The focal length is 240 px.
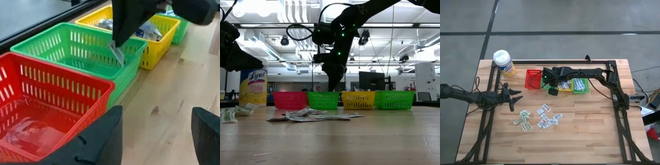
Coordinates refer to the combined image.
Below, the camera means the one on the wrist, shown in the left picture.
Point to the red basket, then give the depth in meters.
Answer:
(10, 106), 0.329 meters

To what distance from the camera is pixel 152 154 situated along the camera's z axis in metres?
0.26

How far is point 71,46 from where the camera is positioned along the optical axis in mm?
437

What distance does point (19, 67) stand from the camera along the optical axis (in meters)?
0.33

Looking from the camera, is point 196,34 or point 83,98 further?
point 196,34

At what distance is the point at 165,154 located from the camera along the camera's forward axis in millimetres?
264

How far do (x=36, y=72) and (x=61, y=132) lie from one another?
86 millimetres

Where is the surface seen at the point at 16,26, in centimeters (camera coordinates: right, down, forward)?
(-98.4, -59.8, 263.9)

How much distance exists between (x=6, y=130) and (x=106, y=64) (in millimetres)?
188

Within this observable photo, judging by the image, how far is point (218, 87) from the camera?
0.36 metres

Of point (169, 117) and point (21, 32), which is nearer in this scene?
point (169, 117)

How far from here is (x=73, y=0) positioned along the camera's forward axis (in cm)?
70.0

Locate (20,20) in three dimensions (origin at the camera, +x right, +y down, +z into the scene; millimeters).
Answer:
(-980, -682, 2752)

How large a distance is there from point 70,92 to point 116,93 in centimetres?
6.0

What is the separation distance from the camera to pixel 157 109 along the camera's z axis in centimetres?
32.6

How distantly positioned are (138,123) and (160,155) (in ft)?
0.18

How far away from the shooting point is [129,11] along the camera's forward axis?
29.8 cm

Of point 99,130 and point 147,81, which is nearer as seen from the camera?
point 99,130
